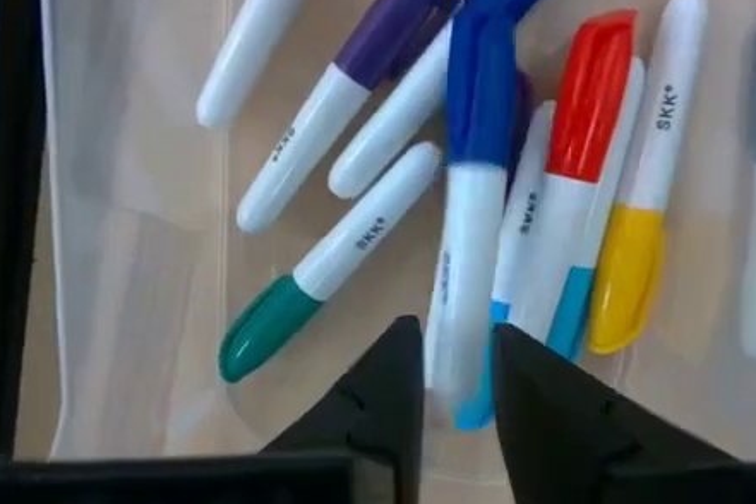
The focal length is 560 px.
Question: If you compare how far the green-capped marker at (333, 283) and the purple-capped marker at (347, 79) are from the gripper's fingertips, which one is closer?
Answer: green-capped marker

Question: Would a person carrying the yellow-capped marker at (645, 177) over to the purple-capped marker at (347, 79) have to move it toward the right or the left side of the photo?
Answer: left

Question: in the photo, does the purple-capped marker at (347, 79) have to go down or up to get to the yellow-capped marker at (645, 177)?
Answer: down

Question: If the gripper travels 2 in the way it's pointing, do its fingertips stop short of the point level with the yellow-capped marker at (645, 177)? Return a boolean.
Answer: False

